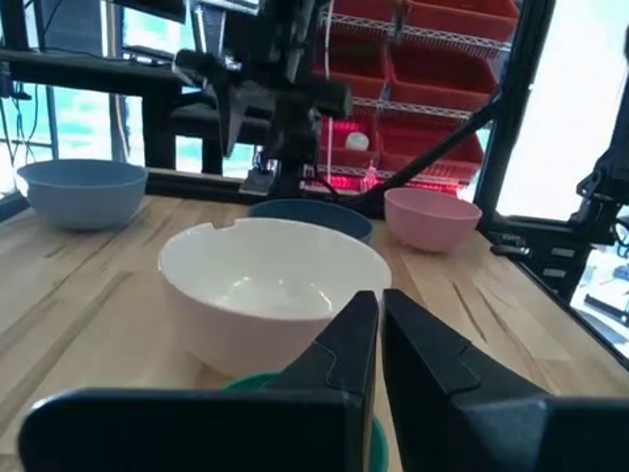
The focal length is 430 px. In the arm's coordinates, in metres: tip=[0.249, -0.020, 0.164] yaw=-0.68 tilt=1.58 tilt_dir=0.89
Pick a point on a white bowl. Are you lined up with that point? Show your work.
White bowl: at (262, 275)
Spot straight below the gripper: below the picture
Error right in the picture ~ -0.069 m
Error up in the picture ~ 0.277 m
Picture right, in the arm's axes = (cos(yaw), sin(yaw)) = (cos(-0.68), sin(-0.68)) = (0.778, -0.629)
Picture up, in the arm's axes = (-sin(yaw), cos(yaw)) = (0.629, 0.778)
Move = error right * picture right + error up * picture up = -0.069 * (0.778, -0.629) + 0.277 * (0.629, 0.778) = (0.121, 0.259) m
Goal = tip + move = (0.249, -0.020) + (0.121, 0.259) = (0.370, 0.239) m
Length of the move = sqrt(0.121**2 + 0.259**2) = 0.286 m
Lined up (within 0.02 m)? 0.286 >= 0.02, so no
